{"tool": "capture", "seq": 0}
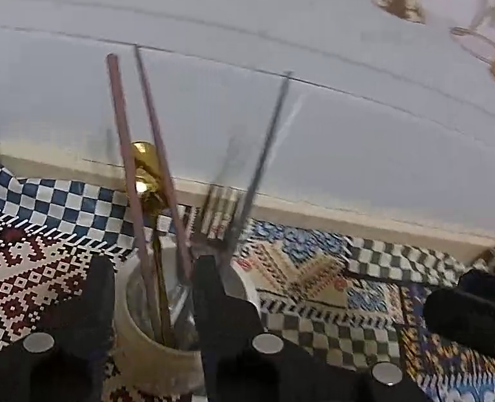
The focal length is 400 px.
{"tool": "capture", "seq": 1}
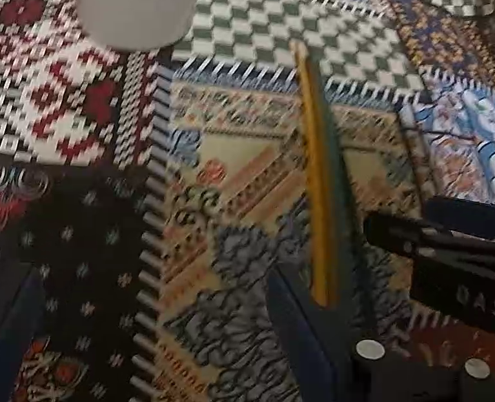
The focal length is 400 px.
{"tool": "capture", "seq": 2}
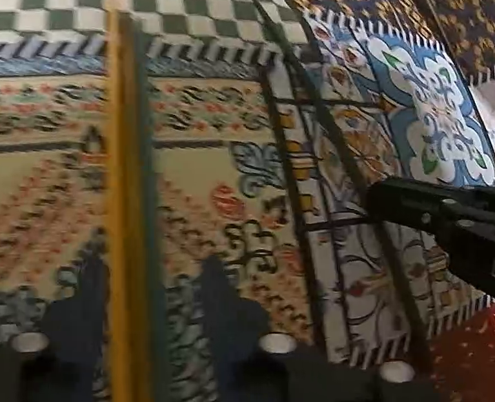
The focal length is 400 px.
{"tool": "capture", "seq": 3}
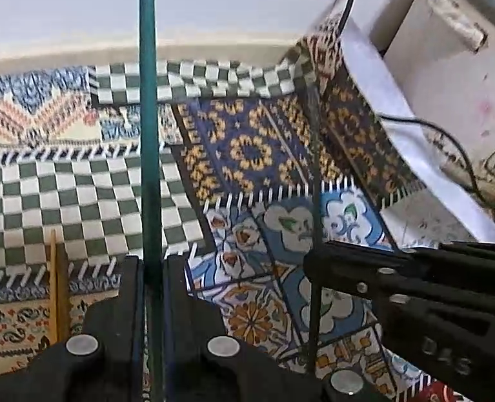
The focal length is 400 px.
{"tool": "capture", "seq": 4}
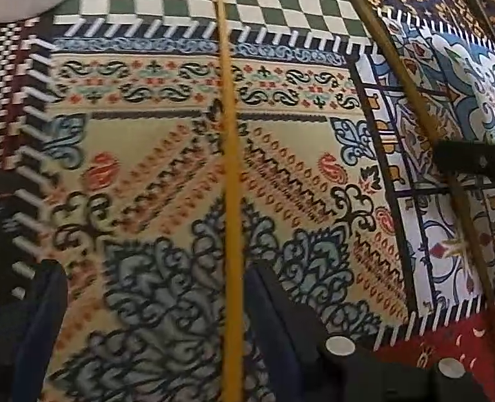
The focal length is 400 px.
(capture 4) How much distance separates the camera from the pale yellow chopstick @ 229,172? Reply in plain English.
Looks like 17.2 centimetres.
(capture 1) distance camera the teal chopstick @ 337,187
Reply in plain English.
Close to 23.3 centimetres.
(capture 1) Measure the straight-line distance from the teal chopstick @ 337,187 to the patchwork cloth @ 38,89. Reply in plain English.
About 18.9 centimetres apart.
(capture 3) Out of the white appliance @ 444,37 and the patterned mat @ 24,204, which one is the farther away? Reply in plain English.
The white appliance.
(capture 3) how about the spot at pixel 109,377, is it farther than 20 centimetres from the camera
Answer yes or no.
No
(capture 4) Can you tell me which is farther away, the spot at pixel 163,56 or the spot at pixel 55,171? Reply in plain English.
I think the spot at pixel 163,56.
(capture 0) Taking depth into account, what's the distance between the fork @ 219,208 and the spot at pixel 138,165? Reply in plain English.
Around 15.5 centimetres, point to point.
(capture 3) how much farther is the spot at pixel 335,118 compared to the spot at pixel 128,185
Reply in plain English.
About 9.9 centimetres.
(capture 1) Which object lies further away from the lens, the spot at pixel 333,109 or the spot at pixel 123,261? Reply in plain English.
My answer is the spot at pixel 333,109.
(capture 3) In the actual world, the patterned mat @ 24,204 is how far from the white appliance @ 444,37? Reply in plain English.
My estimate is 42.6 centimetres.
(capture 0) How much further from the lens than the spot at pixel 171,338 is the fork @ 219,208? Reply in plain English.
Roughly 15.0 centimetres farther from the camera.
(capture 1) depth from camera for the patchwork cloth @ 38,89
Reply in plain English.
Somewhere near 20.6 centimetres.
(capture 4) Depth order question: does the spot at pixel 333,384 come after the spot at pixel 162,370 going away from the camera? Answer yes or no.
No
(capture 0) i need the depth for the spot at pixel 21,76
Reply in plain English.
Maybe 29.2 centimetres.
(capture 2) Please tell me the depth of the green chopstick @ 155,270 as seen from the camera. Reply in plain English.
Looks like 14.6 centimetres.
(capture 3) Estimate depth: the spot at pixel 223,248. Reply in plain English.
It's 29.9 centimetres away.
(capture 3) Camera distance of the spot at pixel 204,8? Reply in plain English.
That's 36.3 centimetres.
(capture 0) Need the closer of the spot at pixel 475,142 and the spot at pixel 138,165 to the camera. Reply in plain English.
The spot at pixel 138,165 is nearer the lens.
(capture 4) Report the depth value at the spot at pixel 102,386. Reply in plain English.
About 12.8 centimetres.
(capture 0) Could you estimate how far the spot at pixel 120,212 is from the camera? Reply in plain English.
It's 36.9 centimetres away.
